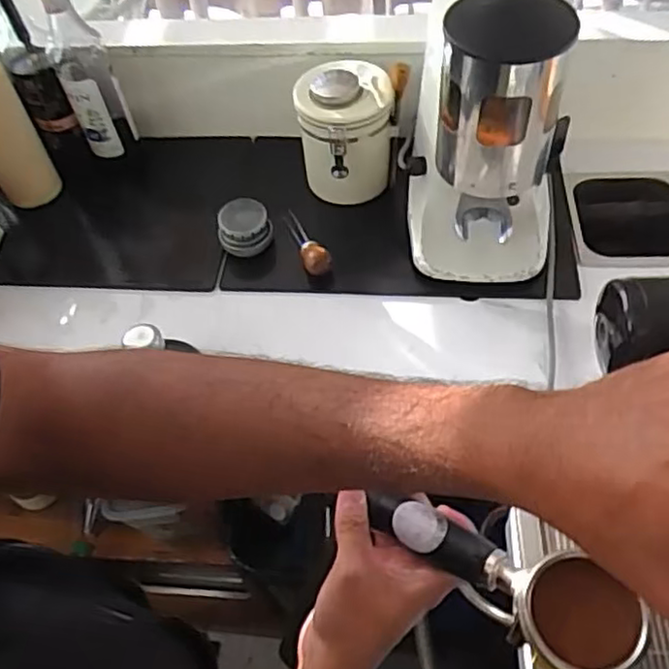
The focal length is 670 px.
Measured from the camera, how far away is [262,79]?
0.864m

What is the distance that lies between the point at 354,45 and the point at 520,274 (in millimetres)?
355

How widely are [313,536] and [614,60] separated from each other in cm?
78.3

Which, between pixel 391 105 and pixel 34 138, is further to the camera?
pixel 34 138

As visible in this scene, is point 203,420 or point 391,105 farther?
point 391,105

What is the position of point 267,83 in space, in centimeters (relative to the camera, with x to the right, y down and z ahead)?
(-8.8, -32.6, 86.8)

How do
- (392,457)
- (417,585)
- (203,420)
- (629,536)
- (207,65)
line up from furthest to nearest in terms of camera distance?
(207,65), (417,585), (203,420), (392,457), (629,536)

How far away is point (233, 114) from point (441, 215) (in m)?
0.336

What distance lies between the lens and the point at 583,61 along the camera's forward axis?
0.831m

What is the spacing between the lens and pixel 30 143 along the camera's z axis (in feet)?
2.842

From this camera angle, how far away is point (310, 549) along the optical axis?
103.3 cm

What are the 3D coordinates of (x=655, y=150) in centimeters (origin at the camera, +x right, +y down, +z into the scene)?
(45.4, -26.0, 94.3)

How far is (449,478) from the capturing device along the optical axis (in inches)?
11.00

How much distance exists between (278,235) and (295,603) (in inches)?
23.65

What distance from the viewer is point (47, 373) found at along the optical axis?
33.9cm

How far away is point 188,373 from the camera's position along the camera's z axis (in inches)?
12.94

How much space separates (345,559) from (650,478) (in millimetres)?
237

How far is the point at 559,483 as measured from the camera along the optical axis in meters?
0.258

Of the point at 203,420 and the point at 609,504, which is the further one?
the point at 203,420

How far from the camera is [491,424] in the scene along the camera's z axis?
0.279 meters

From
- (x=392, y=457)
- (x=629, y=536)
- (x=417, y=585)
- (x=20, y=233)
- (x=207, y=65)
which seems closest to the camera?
(x=629, y=536)

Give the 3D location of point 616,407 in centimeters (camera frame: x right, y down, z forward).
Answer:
(10.9, 2.8, 25.8)

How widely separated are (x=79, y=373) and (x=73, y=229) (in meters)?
0.779
